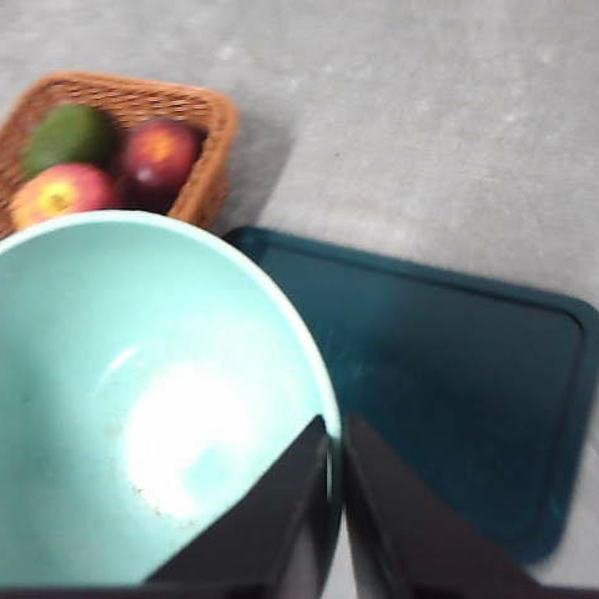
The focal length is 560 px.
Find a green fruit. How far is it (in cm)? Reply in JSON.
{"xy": [70, 135], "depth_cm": 40.3}
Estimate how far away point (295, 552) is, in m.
0.079
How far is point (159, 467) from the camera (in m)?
0.178
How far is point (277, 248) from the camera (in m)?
0.405
